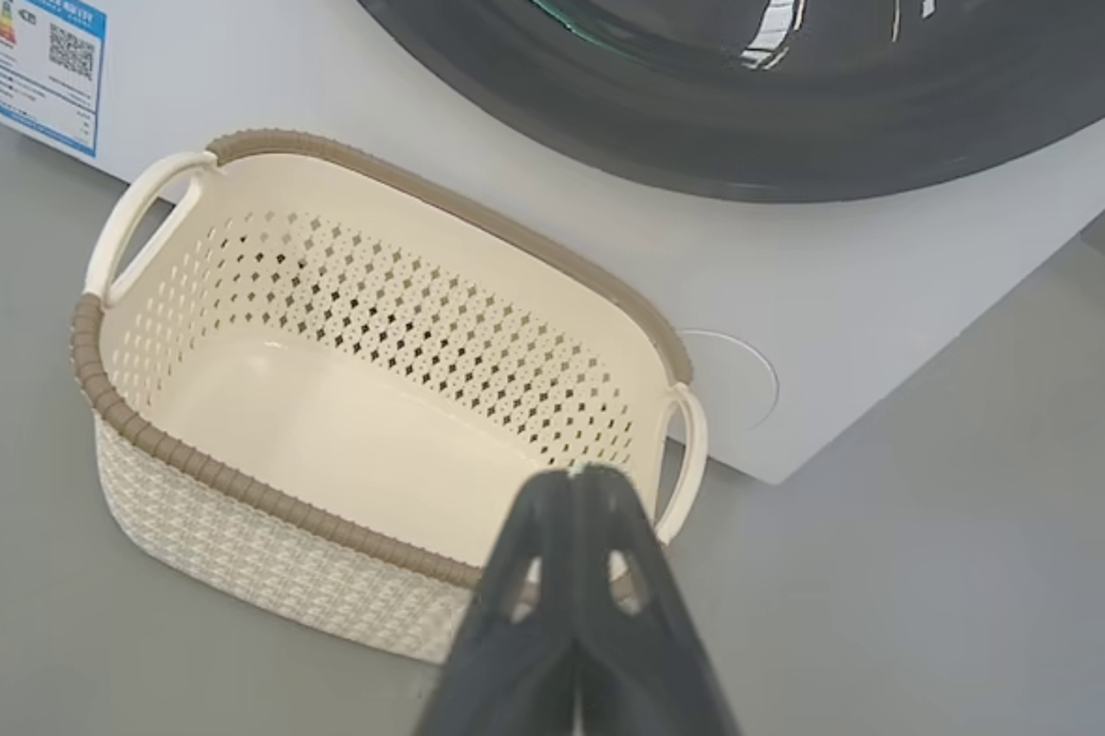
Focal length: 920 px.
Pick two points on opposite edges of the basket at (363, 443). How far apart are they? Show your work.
Physical size ≈ 22.6 cm
Opposite edges: (287, 616), (470, 201)
Apparent size = √((470 − 287)² + (616 − 201)²) = 454 px
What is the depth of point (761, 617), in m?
0.590
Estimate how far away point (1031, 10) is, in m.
0.371
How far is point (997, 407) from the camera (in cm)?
89.1
